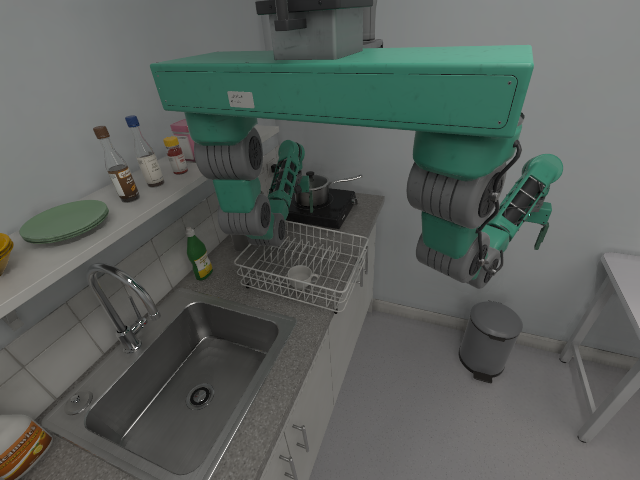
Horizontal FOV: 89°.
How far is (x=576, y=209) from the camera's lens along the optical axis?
1.460m

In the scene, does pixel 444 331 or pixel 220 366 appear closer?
pixel 220 366

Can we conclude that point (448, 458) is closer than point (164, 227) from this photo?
No

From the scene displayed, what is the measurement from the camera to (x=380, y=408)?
5.648ft

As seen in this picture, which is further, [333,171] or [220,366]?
[333,171]

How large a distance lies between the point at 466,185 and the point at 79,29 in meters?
0.985

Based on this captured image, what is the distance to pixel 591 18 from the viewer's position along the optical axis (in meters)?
1.108

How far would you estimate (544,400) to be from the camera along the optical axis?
5.589 ft

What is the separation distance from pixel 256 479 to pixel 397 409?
3.886ft

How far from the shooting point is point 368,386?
5.990 feet

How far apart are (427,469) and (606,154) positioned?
1.557m

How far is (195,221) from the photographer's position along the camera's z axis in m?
1.296

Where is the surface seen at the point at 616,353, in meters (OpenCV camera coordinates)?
(1.639, 0.627, 1.789)

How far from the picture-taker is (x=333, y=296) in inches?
45.27

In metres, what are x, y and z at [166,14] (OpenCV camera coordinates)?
(-0.487, -0.716, 1.027)

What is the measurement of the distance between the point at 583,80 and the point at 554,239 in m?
0.712

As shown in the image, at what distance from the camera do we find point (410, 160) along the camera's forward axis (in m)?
1.609

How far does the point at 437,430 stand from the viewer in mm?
1616

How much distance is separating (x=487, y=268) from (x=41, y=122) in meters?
1.081

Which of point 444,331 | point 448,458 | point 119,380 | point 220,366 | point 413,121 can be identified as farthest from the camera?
point 444,331

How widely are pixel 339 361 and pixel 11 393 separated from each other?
1146 mm

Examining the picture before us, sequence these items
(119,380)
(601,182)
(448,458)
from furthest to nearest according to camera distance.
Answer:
(448,458)
(601,182)
(119,380)

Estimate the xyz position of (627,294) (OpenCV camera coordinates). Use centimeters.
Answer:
(122.2, 21.7, 128.6)
